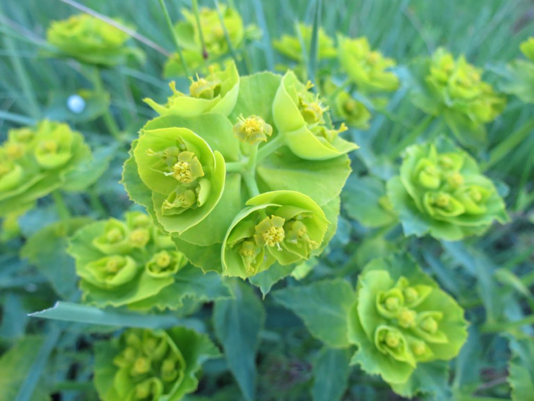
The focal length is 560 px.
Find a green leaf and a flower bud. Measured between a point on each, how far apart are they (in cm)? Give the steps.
Green leaf: at (111, 317), depth: about 11.8 cm
Flower bud: at (252, 129), depth: about 9.8 cm
Gap across the image: about 4.8 cm
Depth gap = 11.8 - 9.8 = 2.0 cm
Straight-line distance = sqrt(gap across the image^2 + depth gap^2) = sqrt(4.8^2 + 2.0^2) = 5.2 cm
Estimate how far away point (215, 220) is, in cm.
10.1
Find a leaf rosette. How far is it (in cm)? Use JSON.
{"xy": [237, 178], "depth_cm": 10.6}
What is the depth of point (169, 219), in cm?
9.9
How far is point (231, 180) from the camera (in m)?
0.105
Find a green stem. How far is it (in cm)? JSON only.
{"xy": [107, 113], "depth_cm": 18.5}
